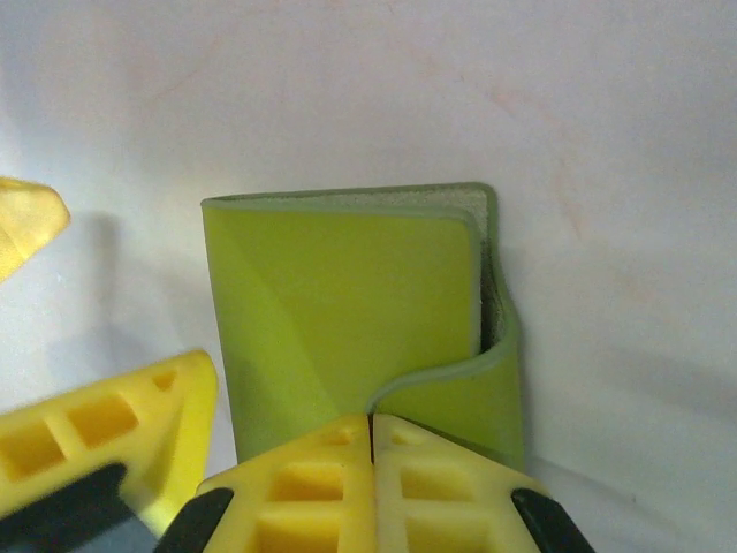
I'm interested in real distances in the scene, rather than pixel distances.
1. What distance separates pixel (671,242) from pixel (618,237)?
0.8cm
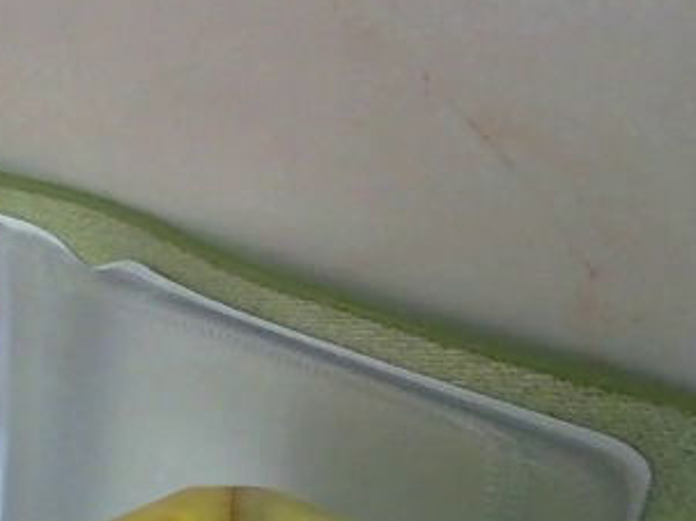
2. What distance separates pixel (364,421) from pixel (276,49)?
4.3cm
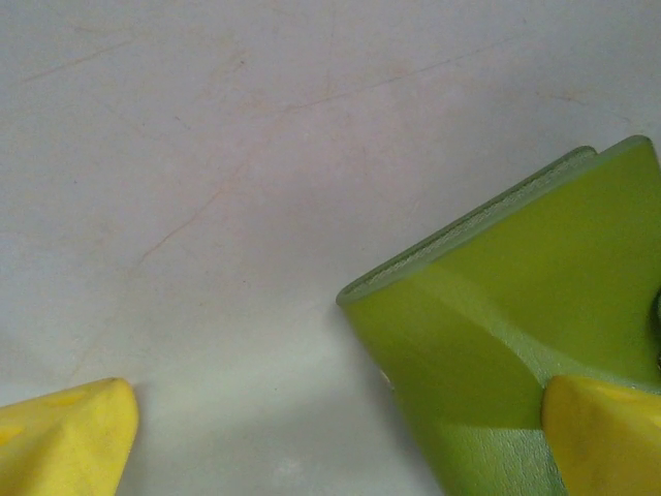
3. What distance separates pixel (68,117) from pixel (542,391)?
12.6cm
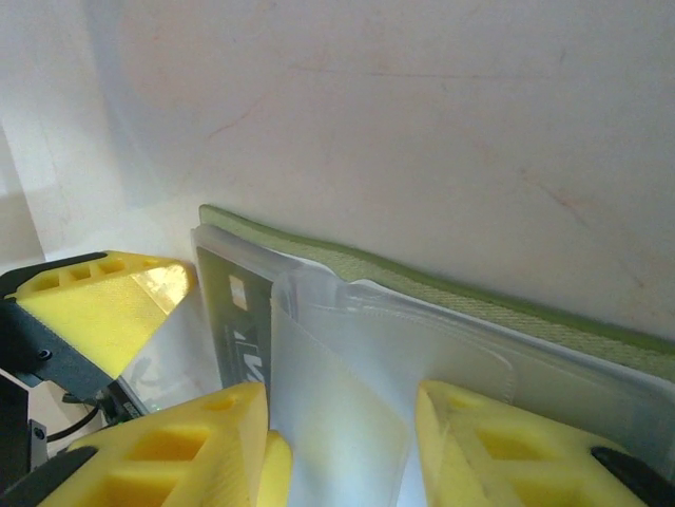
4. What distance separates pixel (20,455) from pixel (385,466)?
12.7cm
